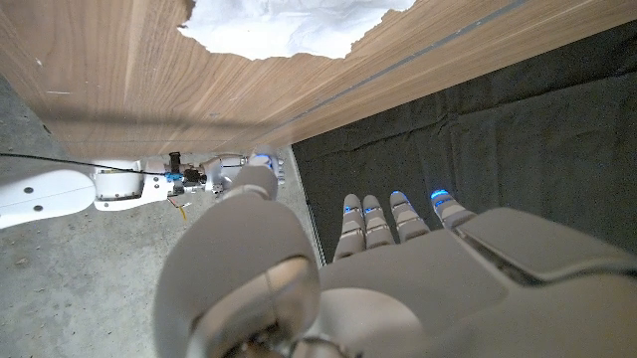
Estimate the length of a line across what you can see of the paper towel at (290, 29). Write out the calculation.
Real size ≈ 20.8 cm
Endpoints: (179, 29), (367, 29)
Size in pixels = 367 − 179 = 188 px
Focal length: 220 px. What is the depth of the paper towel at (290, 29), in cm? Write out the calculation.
Distance from the camera = focal length × real size ÷ size in pixels = 220 × 20.8 ÷ 188 = 24.3 cm
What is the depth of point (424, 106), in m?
0.69
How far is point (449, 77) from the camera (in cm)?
49.5
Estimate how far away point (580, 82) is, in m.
0.47
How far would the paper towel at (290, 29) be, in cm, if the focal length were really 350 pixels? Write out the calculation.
Distance from the camera = focal length × real size ÷ size in pixels = 350 × 20.8 ÷ 188 = 38.7 cm
